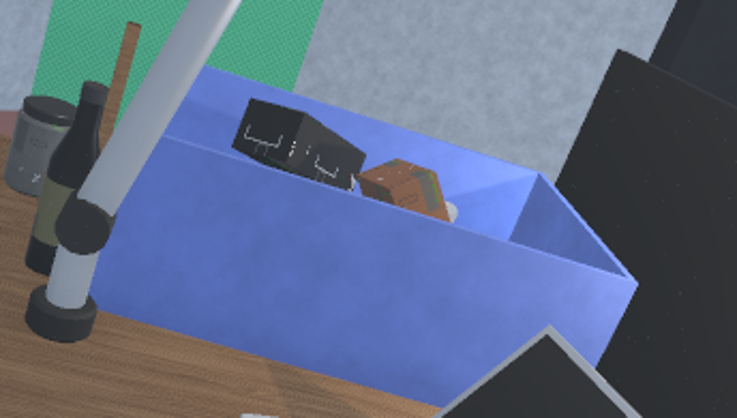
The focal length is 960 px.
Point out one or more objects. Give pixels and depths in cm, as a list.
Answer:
- box (296, 144): 115.8 cm
- bottle (67, 174): 104.9 cm

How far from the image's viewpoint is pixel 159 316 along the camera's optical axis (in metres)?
1.072

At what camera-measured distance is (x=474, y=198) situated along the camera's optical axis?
1483mm

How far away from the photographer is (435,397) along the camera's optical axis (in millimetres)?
1144

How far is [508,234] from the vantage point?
1.510 meters

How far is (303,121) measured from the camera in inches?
45.52

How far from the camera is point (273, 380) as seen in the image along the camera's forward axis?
3.485ft

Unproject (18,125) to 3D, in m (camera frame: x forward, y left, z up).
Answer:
(1.253, 0.473, 0.113)

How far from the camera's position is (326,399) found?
1.067 m

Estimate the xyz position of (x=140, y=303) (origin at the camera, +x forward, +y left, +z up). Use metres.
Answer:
(1.064, 0.259, -0.108)

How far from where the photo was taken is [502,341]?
44.35 inches
